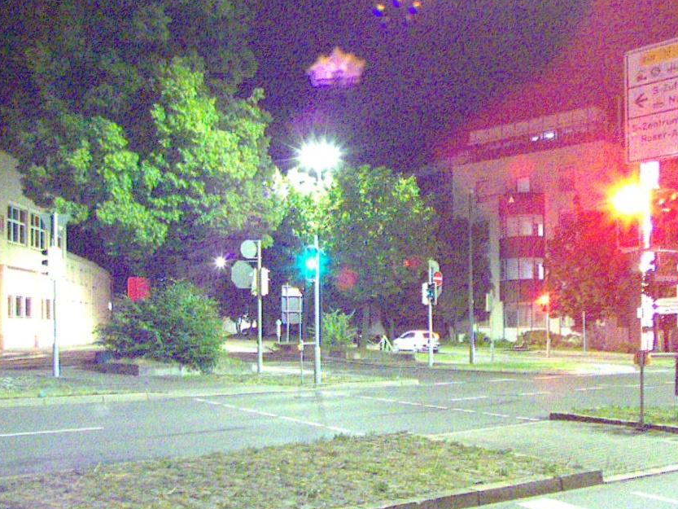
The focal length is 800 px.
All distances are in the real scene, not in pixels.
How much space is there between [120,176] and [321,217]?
66.8ft

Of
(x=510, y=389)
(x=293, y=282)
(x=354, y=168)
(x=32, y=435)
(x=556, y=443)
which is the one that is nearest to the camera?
(x=32, y=435)

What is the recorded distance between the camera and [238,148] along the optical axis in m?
24.0

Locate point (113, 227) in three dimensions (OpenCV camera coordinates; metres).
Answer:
(-6.40, -0.78, 22.25)

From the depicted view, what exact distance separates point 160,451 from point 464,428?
4448 millimetres

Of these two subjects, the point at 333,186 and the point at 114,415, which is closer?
the point at 114,415

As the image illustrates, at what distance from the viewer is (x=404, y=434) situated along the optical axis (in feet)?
32.1

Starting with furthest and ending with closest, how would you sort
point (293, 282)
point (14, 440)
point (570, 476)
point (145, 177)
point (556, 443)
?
point (293, 282)
point (145, 177)
point (556, 443)
point (14, 440)
point (570, 476)

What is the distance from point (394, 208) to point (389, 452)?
33.5 meters

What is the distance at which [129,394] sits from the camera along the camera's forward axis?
15150 mm

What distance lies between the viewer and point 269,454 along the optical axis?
7.68 metres

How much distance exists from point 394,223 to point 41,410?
29.3 m

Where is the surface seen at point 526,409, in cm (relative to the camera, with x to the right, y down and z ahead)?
(321, 263, 1484)

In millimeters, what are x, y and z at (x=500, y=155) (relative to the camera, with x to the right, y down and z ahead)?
(13675, -8195, 75319)

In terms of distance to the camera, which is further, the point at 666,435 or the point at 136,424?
the point at 666,435

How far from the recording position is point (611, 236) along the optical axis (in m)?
13.1

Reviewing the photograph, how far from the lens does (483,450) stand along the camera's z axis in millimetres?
8571

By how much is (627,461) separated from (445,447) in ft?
6.56

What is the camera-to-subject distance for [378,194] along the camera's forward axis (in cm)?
3961

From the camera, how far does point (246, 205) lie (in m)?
27.2

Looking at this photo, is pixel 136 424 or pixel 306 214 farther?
pixel 306 214

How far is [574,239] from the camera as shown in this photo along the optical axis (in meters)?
66.2

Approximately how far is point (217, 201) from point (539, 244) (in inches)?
1908
